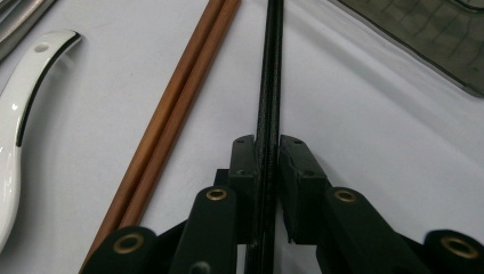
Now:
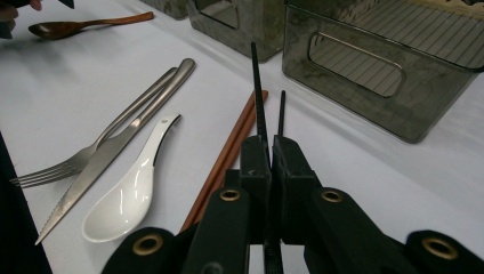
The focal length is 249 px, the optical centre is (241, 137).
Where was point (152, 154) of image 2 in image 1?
[13, 122]
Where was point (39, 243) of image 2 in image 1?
out of view
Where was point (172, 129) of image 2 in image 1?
[65, 63]
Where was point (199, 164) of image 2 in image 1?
[116, 136]
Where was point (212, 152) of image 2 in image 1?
[141, 111]
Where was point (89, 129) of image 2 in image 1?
out of view
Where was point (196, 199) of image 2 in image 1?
[110, 209]
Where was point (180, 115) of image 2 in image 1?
[80, 35]
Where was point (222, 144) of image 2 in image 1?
[158, 95]
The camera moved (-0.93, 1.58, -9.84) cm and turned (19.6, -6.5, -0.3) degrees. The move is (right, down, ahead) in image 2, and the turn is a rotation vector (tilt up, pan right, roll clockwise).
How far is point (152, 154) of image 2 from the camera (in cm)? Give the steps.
Same point in image 1: (13, 122)
Lens distortion: small
With the camera's turn undone = (13, 122) rotated by (-19.6, 6.5, 0.3) degrees = (53, 205)
Parallax in x = 53 − 152 = -99 px
Pixels from centre = 53 − 241 = -188 px
Depth = (focal length × move right − pixels from centre × move ahead) ÷ parallax = (249 × (-0.93) − (-188) × (-9.84)) ÷ (-99) = (-231.57 − 1849.92) ÷ (-99) = -2081.49 ÷ (-99) = 21.0 cm
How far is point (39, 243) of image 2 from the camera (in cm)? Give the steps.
Same point in image 1: out of view, so can't triangulate
Depth ≈ 18.3 cm
